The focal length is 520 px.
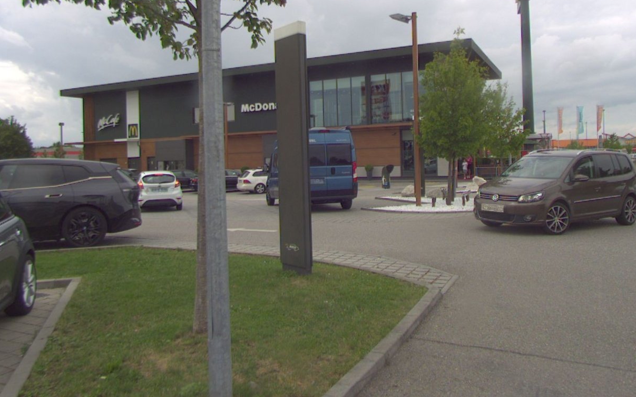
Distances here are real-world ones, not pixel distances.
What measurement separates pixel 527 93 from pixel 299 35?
47946 millimetres

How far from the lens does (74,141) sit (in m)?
51.8

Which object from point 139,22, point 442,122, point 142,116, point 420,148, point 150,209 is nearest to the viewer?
point 139,22

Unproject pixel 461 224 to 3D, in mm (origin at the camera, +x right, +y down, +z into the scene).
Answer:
(3252, 542, 12014)

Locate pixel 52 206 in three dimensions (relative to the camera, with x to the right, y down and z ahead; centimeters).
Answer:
(-482, 13, 951)

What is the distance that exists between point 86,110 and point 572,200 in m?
52.1

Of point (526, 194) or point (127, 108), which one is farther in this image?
point (127, 108)

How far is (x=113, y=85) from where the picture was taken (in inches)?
1916

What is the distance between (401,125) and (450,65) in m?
24.0

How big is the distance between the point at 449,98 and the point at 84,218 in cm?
1023

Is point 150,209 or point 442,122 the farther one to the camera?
point 150,209

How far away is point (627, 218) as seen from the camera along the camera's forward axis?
11.8 meters

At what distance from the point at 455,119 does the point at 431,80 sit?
61.7 inches

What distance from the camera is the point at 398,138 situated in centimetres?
3882

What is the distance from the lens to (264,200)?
22892 mm

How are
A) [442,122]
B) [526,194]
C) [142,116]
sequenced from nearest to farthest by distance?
[526,194] → [442,122] → [142,116]

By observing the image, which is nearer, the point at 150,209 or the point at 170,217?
the point at 170,217

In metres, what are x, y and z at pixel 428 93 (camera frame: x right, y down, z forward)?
(3.43, -3.13, 16.11)

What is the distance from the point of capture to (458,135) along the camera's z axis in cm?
1537

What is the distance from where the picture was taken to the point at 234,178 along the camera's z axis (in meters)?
3.09

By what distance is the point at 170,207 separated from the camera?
19997 millimetres

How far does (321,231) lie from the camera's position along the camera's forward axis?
11269 millimetres

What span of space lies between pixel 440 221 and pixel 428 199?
5.90 meters
